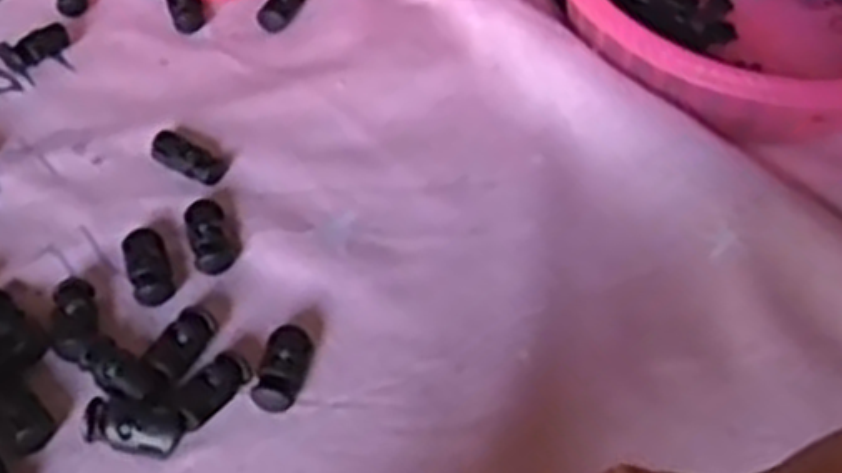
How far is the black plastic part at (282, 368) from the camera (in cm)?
39.0
